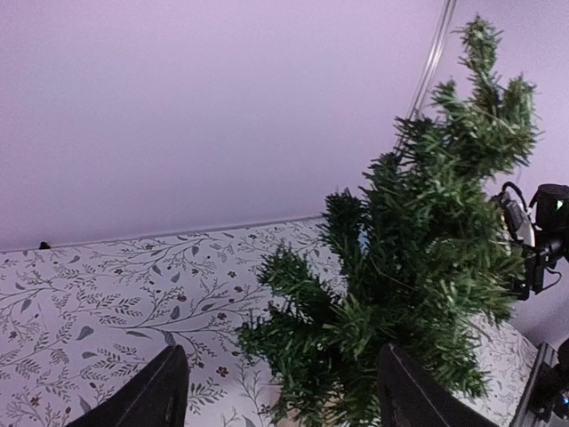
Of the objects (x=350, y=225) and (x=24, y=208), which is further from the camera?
(x=24, y=208)

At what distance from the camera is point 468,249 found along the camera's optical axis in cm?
15.1

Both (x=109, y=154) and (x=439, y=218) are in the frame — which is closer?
(x=439, y=218)

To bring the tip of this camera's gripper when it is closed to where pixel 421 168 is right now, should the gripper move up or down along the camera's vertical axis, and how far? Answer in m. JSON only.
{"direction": "up", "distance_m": 0.076}

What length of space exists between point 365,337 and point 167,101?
49.7cm

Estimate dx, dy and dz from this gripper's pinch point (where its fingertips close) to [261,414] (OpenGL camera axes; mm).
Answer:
(-27, -217, -243)

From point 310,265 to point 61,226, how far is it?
1.735 feet

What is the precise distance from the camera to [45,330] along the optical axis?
324 millimetres

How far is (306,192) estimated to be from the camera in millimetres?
826

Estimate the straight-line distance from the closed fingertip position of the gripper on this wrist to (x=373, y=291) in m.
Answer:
0.111

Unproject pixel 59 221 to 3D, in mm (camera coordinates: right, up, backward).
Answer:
(-427, -24, -474)

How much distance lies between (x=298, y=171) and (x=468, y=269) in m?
0.633

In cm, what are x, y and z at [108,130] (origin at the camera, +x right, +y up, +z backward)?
(-30.0, 13.8, -45.7)

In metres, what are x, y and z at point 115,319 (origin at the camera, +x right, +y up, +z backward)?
(-0.252, -0.167, -0.392)

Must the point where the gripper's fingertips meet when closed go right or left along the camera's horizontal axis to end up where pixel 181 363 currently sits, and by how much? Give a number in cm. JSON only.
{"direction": "left", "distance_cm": 3.4}

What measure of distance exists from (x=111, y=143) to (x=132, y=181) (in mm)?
89

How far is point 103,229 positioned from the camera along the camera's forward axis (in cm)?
54.2

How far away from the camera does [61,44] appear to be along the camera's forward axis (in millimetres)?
334

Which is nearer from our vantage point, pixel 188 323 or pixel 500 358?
pixel 188 323

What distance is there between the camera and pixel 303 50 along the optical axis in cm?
58.5

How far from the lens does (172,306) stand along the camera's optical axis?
45.4 centimetres

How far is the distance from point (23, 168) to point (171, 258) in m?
0.329

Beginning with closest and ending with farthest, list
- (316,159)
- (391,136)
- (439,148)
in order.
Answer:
(439,148) → (316,159) → (391,136)

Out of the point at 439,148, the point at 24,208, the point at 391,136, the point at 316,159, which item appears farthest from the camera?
the point at 391,136

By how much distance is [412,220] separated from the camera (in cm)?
16.3

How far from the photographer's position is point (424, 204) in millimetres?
160

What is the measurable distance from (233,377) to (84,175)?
42.4 centimetres
